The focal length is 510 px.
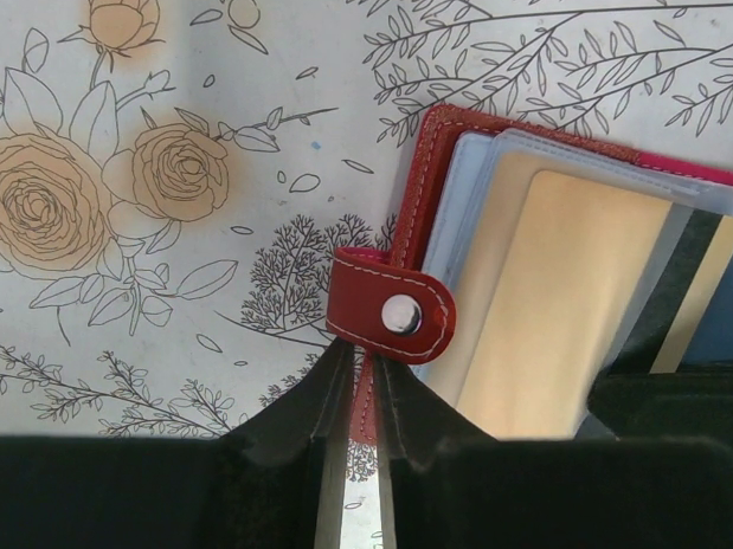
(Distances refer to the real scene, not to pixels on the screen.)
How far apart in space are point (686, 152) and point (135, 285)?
0.16 meters

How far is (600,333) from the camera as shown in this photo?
139mm

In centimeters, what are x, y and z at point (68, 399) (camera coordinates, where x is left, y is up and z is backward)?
(9.4, -3.9, -16.0)

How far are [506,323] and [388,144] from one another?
0.190ft

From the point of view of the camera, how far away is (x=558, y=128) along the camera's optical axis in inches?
5.24

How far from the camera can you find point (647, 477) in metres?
0.03

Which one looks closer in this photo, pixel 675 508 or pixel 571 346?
pixel 675 508

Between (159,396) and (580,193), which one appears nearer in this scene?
(580,193)

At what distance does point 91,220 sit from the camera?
0.14 meters

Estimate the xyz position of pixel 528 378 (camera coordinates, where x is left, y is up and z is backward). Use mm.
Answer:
(-46, -30, -145)

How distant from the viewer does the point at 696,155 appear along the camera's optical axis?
0.14 meters

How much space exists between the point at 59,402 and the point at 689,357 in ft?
0.63

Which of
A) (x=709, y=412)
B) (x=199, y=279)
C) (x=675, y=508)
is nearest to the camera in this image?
(x=675, y=508)

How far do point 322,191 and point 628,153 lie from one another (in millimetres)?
82

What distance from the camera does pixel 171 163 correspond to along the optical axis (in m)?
0.14

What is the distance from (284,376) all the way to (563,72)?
11.5 cm

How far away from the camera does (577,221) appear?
130mm

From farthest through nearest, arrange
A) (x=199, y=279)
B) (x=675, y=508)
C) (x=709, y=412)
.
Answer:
(x=199, y=279) → (x=709, y=412) → (x=675, y=508)

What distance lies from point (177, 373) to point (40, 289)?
0.05 metres

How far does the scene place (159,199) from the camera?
0.457 feet

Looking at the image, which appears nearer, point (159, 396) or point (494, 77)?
point (494, 77)

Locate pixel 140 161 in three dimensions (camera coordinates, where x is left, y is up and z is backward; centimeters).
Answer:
(6.0, 3.0, -13.6)

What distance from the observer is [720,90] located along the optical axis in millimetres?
130
